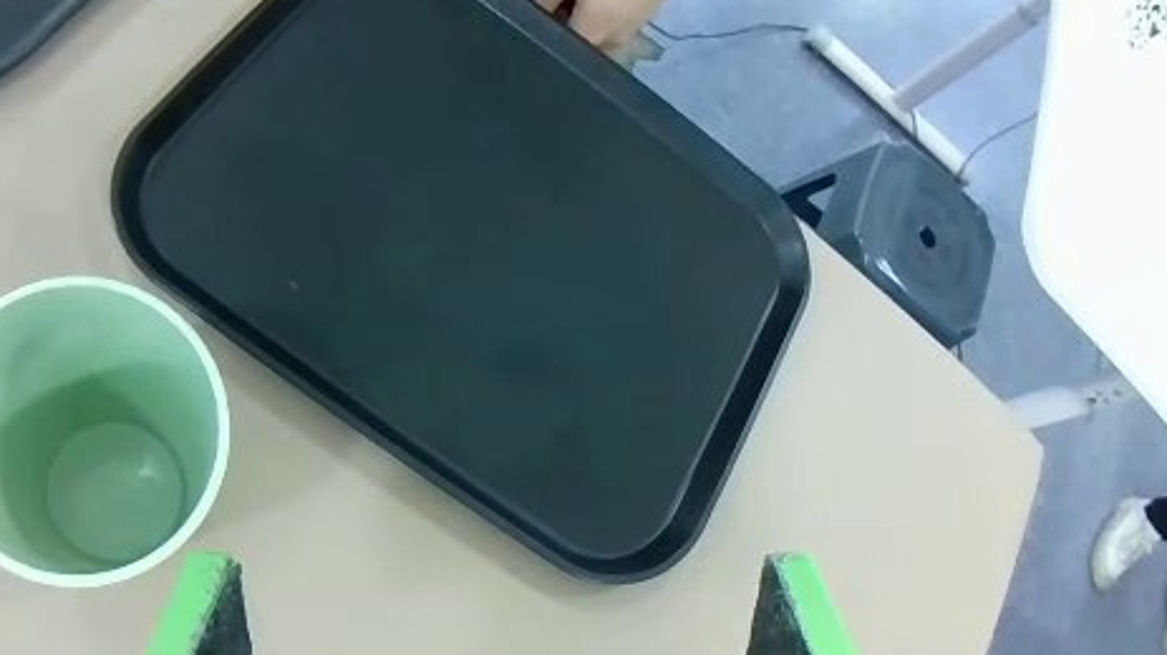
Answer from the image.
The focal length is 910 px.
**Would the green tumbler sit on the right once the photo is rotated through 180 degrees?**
Yes

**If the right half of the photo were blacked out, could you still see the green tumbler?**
Yes

